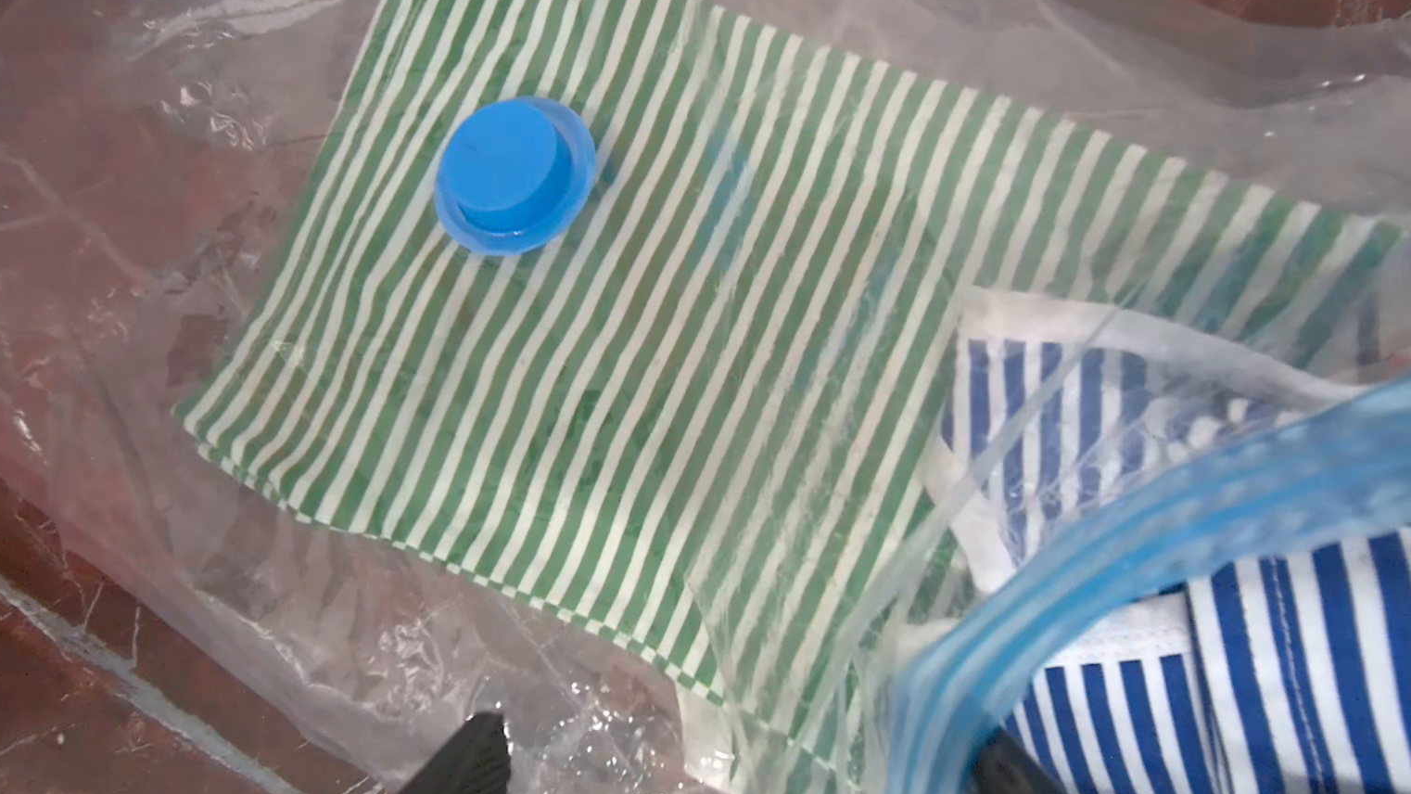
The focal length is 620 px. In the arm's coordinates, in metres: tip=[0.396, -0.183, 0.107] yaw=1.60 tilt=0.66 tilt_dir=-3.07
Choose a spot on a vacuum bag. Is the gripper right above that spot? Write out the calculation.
Vacuum bag: pixel (80, 226)
Spot straight below the gripper: (734, 632)
Offset right in the image ~ -0.230 m
Offset up in the image ~ 0.127 m
Image right, in the arm's axes = (cos(yaw), sin(yaw)) = (cos(1.60), sin(1.60)) = (-0.029, 1.000)
Image up, in the arm's axes = (-sin(yaw), cos(yaw)) = (-1.000, -0.029)
Move = offset right * image right + offset up * image up = -0.230 * (-0.029, 1.000) + 0.127 * (-1.000, -0.029) = (-0.120, -0.234) m
Goal = tip + move = (0.396, -0.183) + (-0.120, -0.234) = (0.276, -0.417) m
Distance to move = sqrt((-0.120)**2 + (-0.234)**2) = 0.263 m
Lined up (within 0.02 m)? 0.263 >= 0.02, so no
